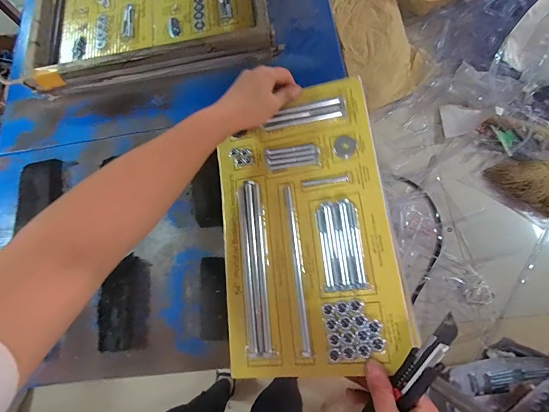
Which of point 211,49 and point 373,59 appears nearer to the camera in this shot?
point 211,49

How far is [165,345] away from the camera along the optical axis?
45.3cm

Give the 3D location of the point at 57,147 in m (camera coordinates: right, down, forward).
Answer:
(-0.424, -0.115, 0.578)

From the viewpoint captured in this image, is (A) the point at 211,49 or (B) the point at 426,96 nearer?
(A) the point at 211,49

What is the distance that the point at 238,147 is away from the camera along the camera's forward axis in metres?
0.456

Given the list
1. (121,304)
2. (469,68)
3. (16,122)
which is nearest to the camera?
(121,304)

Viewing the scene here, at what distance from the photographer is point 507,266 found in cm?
129.1

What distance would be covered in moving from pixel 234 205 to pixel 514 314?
145.5cm

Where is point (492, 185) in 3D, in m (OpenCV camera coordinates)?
(1.066, -0.100, 1.451)

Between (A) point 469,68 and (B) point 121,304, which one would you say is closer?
(B) point 121,304

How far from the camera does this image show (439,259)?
129.6 centimetres

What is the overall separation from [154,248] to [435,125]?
156.1 centimetres

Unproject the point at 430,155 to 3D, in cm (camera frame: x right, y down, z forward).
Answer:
(79.6, -25.6, 151.2)

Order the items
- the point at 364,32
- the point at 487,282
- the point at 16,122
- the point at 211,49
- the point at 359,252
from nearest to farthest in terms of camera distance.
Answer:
the point at 359,252, the point at 211,49, the point at 16,122, the point at 487,282, the point at 364,32

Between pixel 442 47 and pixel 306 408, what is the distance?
2002 millimetres

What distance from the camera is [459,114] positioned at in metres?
1.522

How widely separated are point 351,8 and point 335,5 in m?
0.099

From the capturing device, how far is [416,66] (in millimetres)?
1674

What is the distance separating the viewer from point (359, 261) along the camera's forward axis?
367 mm

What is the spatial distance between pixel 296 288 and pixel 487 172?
59.66 inches

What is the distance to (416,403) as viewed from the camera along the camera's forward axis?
0.978 ft

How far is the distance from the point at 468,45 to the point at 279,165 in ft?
6.053

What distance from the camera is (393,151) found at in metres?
1.512
